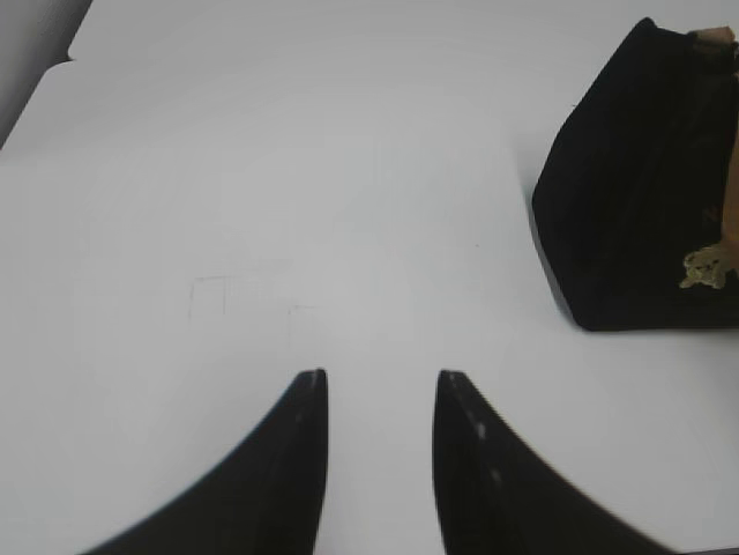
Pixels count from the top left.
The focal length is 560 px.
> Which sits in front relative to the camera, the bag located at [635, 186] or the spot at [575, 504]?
Looks like the spot at [575, 504].
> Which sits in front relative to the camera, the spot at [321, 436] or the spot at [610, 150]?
Looks like the spot at [321, 436].
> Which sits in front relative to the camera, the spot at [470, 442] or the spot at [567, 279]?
Looks like the spot at [470, 442].
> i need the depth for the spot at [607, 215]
Estimated at 0.299 metres.
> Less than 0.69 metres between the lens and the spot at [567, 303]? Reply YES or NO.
YES
